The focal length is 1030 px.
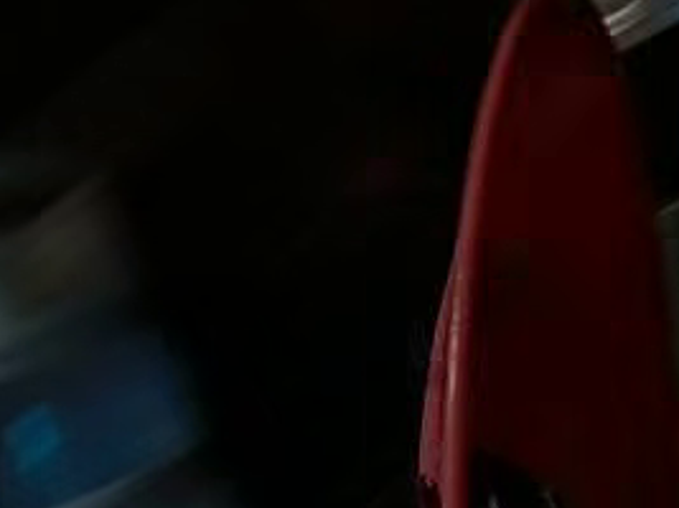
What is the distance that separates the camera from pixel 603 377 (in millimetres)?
189

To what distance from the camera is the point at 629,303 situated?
20.4 cm

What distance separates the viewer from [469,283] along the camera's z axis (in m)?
0.109

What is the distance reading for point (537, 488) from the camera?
0.298ft

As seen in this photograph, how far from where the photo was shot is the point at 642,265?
0.213 m

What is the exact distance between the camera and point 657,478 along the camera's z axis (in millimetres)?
208

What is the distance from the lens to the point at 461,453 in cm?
9.4

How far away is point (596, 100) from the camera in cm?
19.9
